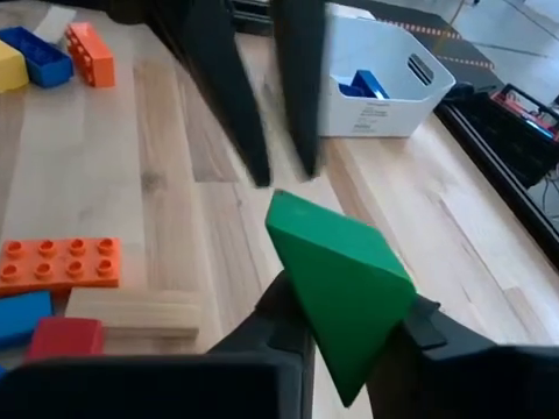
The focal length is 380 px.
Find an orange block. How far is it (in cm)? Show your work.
Position in the image: (52, 265)
Edge pixels: (55, 239), (58, 291)
Size in pixels = sqrt((58 - 55)^2 + (291 - 239)^2) = 52 px
True size: about 3.1 cm
Distance = focal length * true size / size in pixels = 380 * 3.1 / 52 = 22.7 cm
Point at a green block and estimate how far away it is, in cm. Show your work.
Position in the image: (345, 271)
Edge pixels: (301, 303), (398, 260)
Size in pixels = sqrt((398 - 301)^2 + (303 - 260)^2) = 106 px
True size: about 2.3 cm
Distance = focal length * true size / size in pixels = 380 * 2.3 / 106 = 8.2 cm
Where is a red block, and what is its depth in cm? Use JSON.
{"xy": [68, 336], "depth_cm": 19.1}
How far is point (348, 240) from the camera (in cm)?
8.5
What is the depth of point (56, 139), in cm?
30.9
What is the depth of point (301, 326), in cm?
7.6
